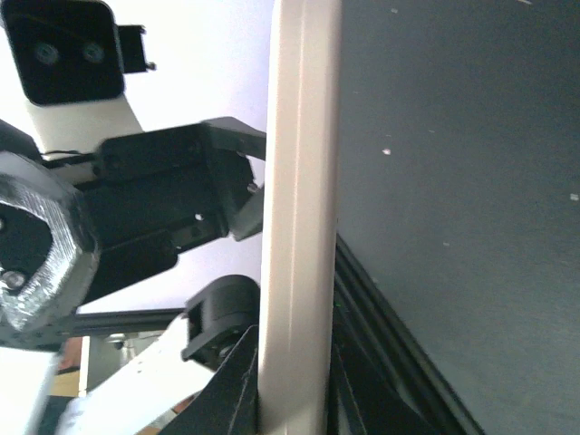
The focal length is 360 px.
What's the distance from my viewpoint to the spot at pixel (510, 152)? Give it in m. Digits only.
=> 0.182
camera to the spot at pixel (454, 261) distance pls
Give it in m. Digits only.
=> 0.222
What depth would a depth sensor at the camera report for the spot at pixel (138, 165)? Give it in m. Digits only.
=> 0.170
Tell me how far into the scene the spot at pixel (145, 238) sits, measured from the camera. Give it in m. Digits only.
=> 0.171
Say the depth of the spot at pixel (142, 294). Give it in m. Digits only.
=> 0.699
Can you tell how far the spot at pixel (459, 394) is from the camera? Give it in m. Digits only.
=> 0.218
